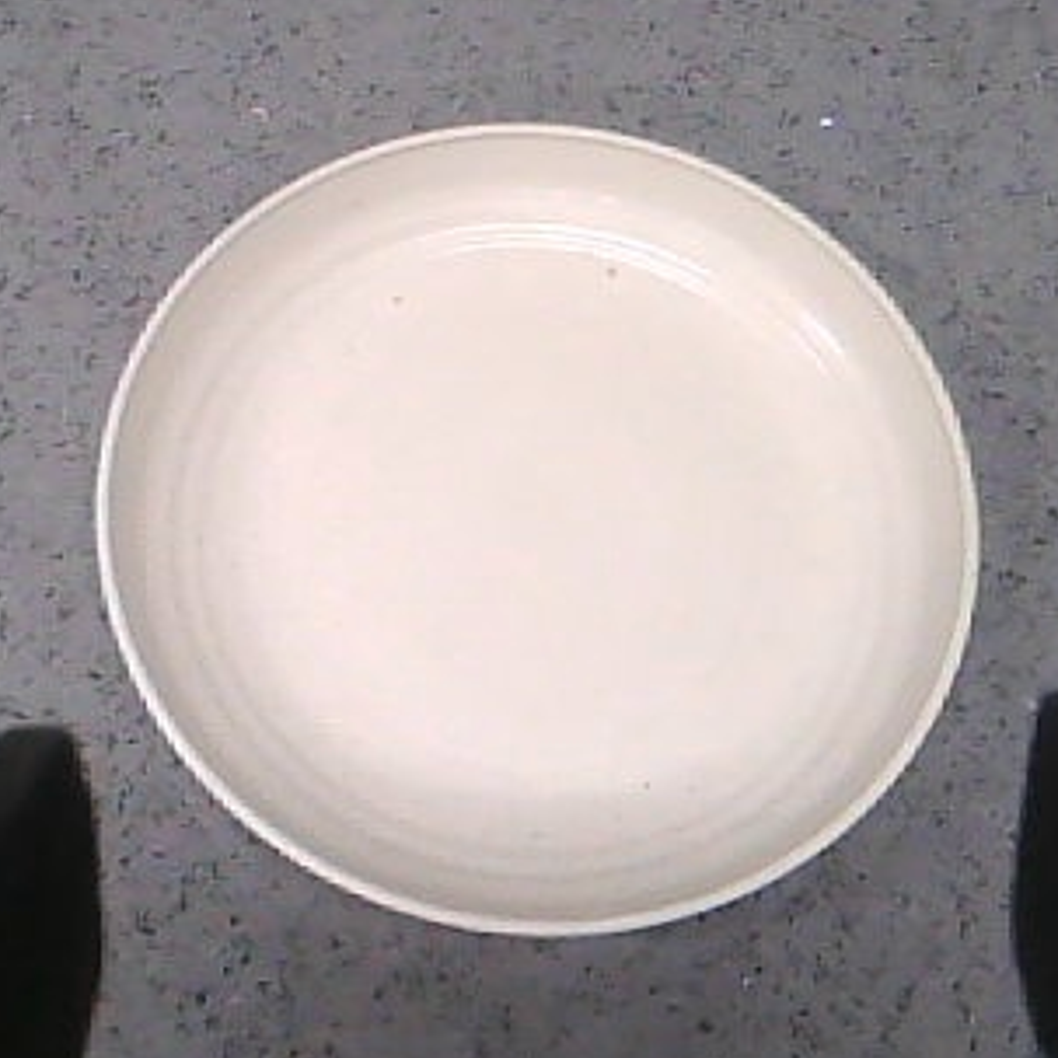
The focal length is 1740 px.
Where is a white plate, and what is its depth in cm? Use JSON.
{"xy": [542, 535], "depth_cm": 39.9}
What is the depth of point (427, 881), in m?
0.347
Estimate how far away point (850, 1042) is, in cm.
35.8
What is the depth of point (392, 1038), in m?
0.351
